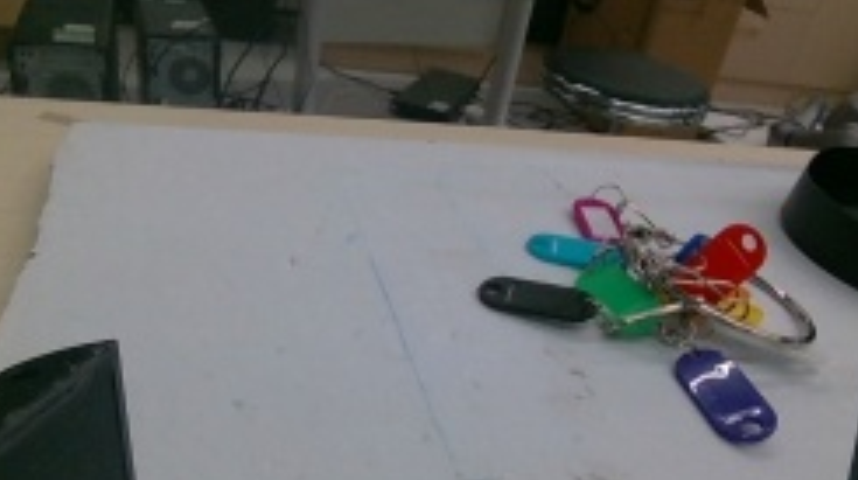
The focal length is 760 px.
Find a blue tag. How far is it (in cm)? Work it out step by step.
Pixel: (740, 415)
Endpoints: (690, 352), (760, 440)
Apparent size = sqrt((760 - 690)^2 + (440 - 352)^2) = 112 px
Real size: about 4.3 cm
Distance from the camera = focal length * real size / apparent size = 760 * 4.3 / 112 = 29.2 cm
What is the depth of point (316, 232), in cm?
33.6
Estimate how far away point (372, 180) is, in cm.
39.1
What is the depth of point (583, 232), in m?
0.375
